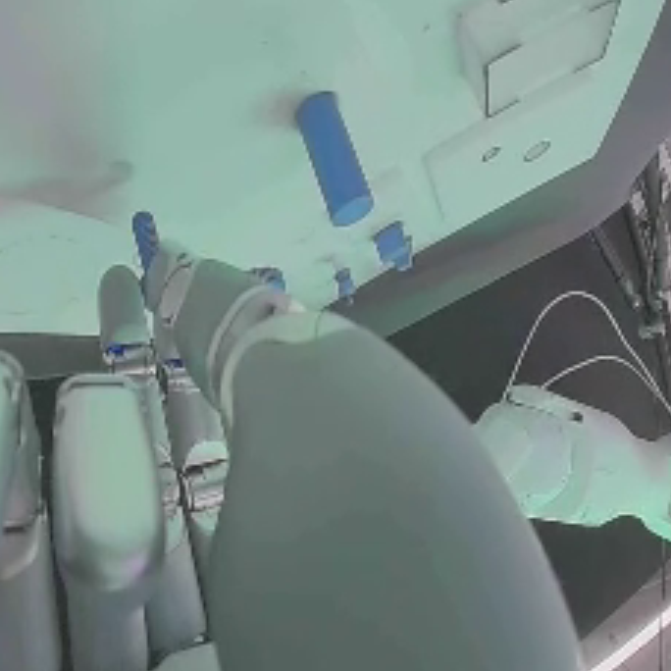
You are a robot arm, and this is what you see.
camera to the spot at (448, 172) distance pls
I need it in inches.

Along the camera's viewing axis, the spot at (448, 172) is 9.7 inches out.

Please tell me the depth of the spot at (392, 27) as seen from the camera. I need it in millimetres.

Relative to the camera, the spot at (392, 27) sits at a depth of 131 millimetres.

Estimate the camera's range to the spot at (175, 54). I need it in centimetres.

Measured from the camera, the spot at (175, 54) is 10.1 centimetres away.

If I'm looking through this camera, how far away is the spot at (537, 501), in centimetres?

The camera is separated from the spot at (537, 501) by 34.0 centimetres.

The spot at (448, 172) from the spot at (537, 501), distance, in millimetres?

The distance from the spot at (448, 172) to the spot at (537, 501) is 256 millimetres.

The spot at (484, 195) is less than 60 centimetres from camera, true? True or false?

True

